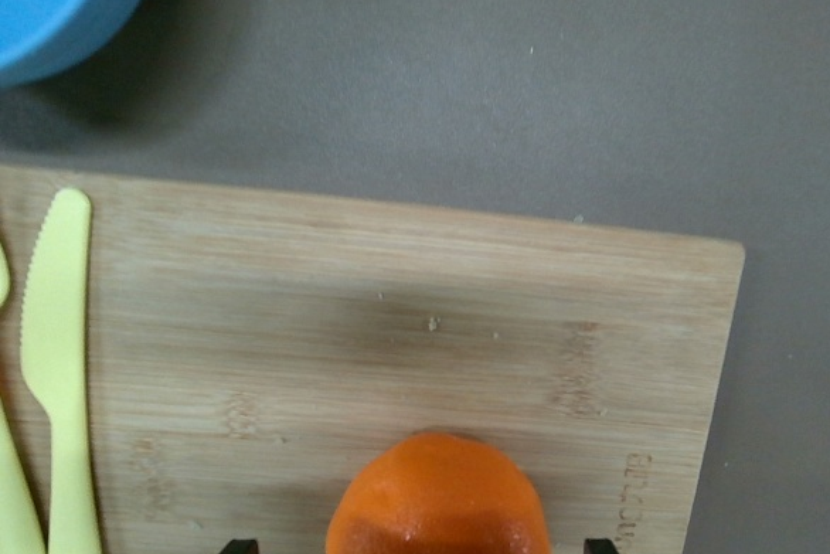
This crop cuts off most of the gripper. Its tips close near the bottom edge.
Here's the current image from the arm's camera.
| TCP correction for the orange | right 5 mm and up 3 mm |
